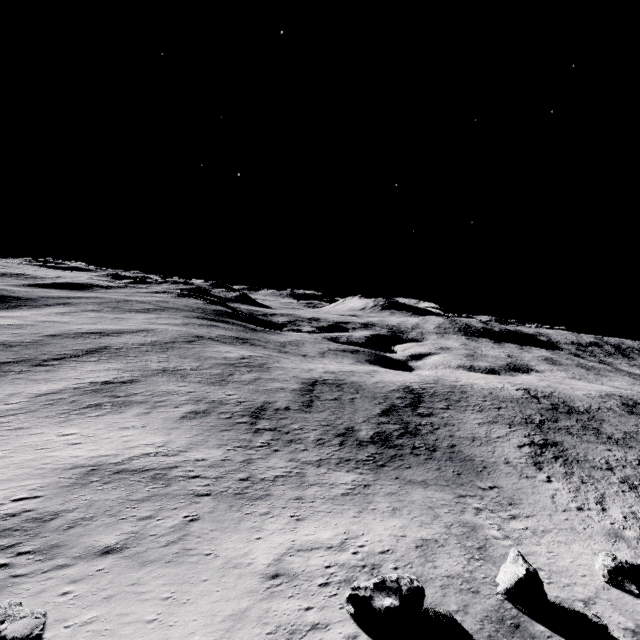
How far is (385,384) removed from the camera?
62688mm

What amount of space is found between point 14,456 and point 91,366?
33045 mm

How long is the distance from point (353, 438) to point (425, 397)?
24655 mm

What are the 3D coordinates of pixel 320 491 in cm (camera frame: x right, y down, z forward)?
(4, 1375, 2566)

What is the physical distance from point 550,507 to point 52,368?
225 feet

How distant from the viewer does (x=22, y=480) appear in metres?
20.6

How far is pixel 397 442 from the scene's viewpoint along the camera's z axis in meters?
39.1

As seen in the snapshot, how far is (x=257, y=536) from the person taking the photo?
18.2 metres

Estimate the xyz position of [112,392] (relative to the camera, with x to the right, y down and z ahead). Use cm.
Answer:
(-2794, 976, 4309)

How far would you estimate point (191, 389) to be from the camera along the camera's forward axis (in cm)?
4675

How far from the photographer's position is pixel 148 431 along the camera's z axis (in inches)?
1248

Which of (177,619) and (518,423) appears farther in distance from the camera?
(518,423)

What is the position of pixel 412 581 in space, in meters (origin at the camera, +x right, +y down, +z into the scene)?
(4.13, 11.68, 14.29)

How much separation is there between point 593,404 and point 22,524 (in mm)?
89053

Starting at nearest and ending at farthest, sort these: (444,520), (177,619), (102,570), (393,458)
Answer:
(177,619)
(102,570)
(444,520)
(393,458)

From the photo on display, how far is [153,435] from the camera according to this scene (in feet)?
101

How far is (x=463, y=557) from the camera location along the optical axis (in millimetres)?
19875

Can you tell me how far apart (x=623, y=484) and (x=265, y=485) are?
3956 cm

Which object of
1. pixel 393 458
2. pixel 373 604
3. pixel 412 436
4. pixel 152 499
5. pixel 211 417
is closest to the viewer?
pixel 373 604

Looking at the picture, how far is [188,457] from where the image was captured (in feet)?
88.7

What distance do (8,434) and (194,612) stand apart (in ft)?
95.8

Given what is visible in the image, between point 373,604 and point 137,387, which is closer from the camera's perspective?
point 373,604

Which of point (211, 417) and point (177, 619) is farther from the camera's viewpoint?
point (211, 417)
